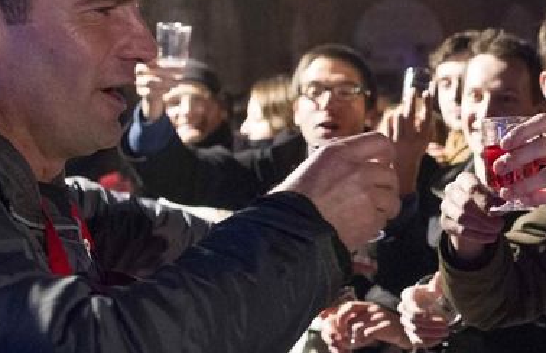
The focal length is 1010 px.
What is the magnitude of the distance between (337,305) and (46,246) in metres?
1.99

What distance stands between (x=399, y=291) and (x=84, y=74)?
2.23 metres

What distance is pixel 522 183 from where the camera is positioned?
2.05 metres

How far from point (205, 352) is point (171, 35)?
2679 millimetres

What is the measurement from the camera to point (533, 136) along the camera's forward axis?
6.56 feet

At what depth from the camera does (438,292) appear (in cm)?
313

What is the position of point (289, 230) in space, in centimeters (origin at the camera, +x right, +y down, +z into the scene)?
(3, 9, 160)

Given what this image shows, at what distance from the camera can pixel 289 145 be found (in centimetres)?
532

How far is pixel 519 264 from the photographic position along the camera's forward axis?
285cm

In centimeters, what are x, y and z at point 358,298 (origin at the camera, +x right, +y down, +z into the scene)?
(34, 49, 404)

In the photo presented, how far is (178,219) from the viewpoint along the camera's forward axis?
2.95 m

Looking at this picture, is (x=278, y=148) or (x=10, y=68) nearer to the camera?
(x=10, y=68)

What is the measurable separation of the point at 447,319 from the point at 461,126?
1.40m

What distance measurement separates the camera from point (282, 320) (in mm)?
1548

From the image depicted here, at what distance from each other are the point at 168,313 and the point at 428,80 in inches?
98.6

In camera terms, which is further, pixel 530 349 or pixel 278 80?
pixel 278 80

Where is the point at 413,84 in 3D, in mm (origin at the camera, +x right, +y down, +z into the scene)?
(507, -331, 3615)

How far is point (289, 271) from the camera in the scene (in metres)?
1.56

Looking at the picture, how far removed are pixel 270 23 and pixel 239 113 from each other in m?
13.0

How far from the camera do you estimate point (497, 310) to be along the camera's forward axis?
109 inches

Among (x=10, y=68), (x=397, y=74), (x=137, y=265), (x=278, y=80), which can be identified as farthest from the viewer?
(x=397, y=74)

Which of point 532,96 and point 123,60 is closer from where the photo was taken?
point 123,60

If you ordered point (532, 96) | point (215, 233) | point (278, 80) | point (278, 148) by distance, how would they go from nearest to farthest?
point (215, 233) < point (532, 96) < point (278, 148) < point (278, 80)
